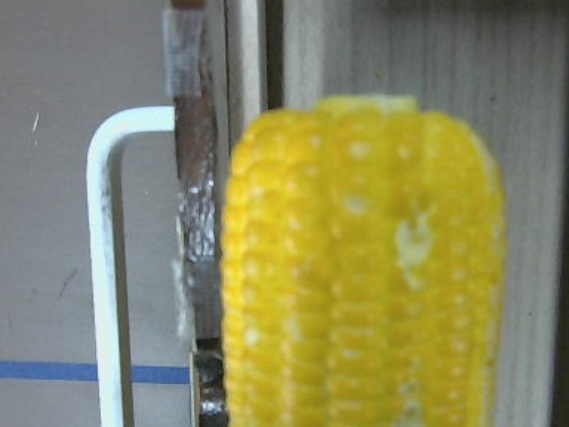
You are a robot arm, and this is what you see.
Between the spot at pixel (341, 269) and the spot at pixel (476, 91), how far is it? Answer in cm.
15.3 cm

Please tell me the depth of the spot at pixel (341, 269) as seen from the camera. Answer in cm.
10.1 cm

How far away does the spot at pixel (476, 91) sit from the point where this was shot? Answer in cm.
23.4 cm

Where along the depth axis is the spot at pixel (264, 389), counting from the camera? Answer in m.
0.107 m

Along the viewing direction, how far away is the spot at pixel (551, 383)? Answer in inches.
9.5 in

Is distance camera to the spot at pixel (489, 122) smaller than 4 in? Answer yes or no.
No

